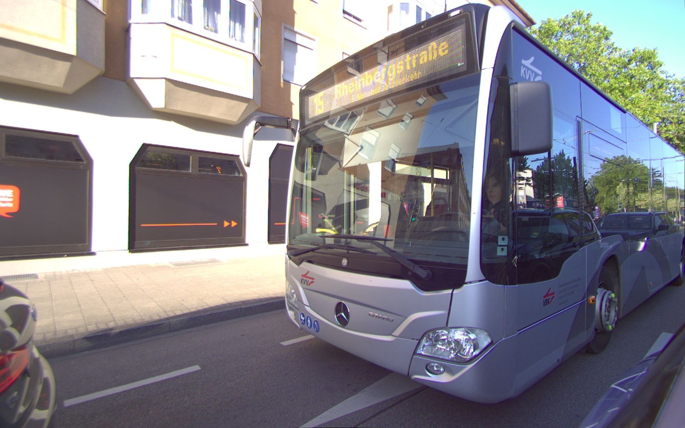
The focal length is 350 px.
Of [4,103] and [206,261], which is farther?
[206,261]

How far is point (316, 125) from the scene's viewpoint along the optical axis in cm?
379

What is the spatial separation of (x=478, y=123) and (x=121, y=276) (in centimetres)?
698

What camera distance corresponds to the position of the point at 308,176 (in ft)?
13.6

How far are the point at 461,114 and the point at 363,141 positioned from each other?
1002mm

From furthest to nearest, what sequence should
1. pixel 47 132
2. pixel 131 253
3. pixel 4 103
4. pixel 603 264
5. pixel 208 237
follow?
pixel 208 237 > pixel 131 253 > pixel 47 132 > pixel 4 103 > pixel 603 264

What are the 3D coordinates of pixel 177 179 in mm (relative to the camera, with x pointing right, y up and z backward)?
(-4013, 743, -8864)

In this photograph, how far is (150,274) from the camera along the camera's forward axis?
23.1 feet

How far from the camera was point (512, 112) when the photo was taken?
2382 millimetres

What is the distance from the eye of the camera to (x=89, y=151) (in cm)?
761

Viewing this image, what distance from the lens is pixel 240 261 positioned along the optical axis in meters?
8.75

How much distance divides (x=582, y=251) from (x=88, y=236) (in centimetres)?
877

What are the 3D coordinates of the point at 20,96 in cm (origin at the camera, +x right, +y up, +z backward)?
(-612, 211, -683)

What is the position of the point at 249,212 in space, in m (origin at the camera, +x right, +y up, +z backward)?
(-2.45, -0.06, -9.79)

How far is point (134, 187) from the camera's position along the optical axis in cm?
823

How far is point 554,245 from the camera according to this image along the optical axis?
115 inches

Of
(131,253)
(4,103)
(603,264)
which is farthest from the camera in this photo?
(131,253)

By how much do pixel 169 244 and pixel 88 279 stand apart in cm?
227

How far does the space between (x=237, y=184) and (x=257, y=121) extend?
638 centimetres

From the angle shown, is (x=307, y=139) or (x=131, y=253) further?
(x=131, y=253)

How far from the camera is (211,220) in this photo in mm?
9463

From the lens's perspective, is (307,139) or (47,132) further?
(47,132)

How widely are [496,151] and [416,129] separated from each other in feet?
2.63
